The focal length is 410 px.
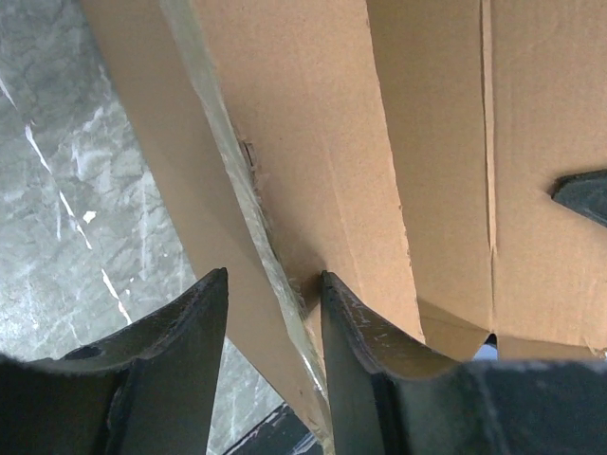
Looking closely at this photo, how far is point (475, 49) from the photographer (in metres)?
0.183

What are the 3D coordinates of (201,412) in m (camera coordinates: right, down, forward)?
(-0.026, 0.046, 0.101)

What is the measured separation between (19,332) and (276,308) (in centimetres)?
18.9

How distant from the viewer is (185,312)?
99mm

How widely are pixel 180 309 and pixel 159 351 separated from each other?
27 mm

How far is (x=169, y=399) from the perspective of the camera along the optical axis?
2.92 inches

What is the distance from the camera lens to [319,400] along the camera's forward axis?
169mm

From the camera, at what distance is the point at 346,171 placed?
14.2 centimetres

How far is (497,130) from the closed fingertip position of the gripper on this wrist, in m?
0.130

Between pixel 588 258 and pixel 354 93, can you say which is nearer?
pixel 354 93

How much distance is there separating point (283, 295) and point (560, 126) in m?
0.141

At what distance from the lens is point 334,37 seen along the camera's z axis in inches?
4.94

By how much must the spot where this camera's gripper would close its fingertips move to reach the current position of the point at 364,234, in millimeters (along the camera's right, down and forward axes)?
(34, -16, 6)

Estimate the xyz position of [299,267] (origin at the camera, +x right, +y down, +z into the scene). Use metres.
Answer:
(-0.002, 0.014, 0.139)

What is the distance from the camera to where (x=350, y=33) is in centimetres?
12.9

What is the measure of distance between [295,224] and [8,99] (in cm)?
19.5

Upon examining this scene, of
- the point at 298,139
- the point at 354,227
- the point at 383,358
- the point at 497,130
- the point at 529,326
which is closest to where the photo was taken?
the point at 383,358

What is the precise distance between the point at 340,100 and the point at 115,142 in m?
0.185

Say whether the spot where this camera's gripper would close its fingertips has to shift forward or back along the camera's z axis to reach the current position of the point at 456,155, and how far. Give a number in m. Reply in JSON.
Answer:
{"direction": "forward", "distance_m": 0.065}

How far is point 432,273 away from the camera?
272 millimetres

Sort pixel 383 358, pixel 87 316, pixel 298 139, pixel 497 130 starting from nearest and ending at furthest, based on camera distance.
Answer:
pixel 383 358, pixel 298 139, pixel 497 130, pixel 87 316

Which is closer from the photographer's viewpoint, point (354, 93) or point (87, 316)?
point (354, 93)

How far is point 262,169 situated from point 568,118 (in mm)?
141

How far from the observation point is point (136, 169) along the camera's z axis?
0.893 feet

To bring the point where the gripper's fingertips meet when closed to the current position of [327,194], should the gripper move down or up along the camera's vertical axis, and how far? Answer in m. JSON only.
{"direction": "up", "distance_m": 0.030}

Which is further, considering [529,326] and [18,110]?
[529,326]

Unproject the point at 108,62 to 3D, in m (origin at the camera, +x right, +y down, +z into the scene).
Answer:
(-0.115, -0.098, 0.236)
